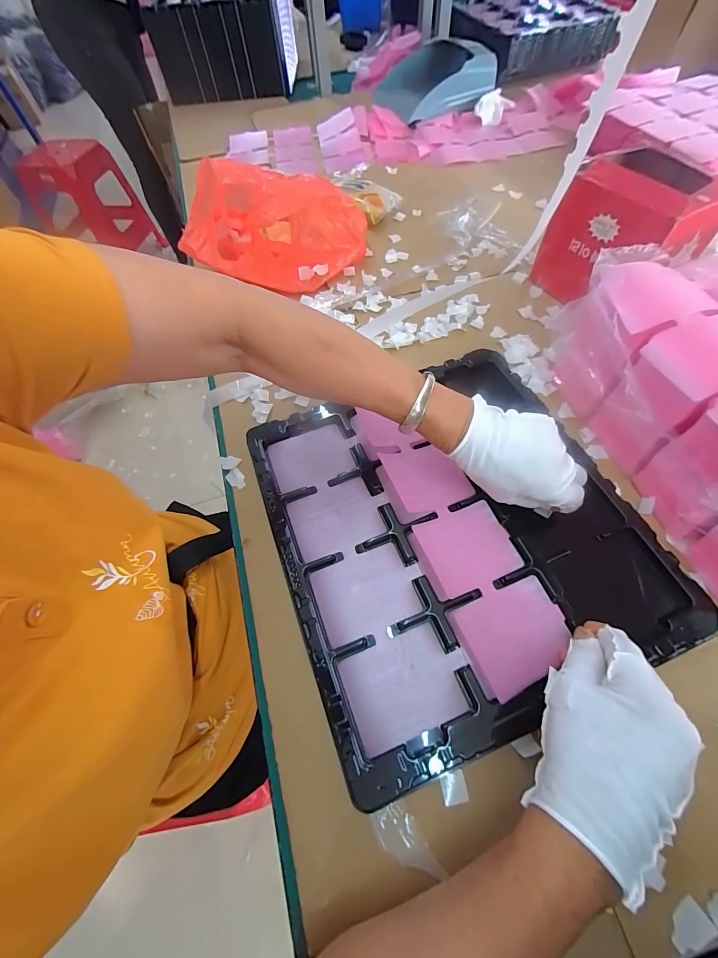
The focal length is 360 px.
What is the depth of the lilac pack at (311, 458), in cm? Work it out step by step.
Edge pixels: (271, 467), (355, 439)
True size: about 10.2 cm
Apparent size = sqrt((355 - 271)^2 + (467 - 439)^2) = 89 px
Distance from the camera = focal length * true size / apparent size = 360 * 10.2 / 89 = 41.3 cm
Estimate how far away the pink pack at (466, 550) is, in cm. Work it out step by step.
Edge pixels: (422, 570), (508, 534)
True size: about 8.7 cm
Apparent size = sqrt((508 - 422)^2 + (570 - 534)^2) = 93 px
Distance from the camera = focal length * true size / apparent size = 360 * 8.7 / 93 = 33.7 cm
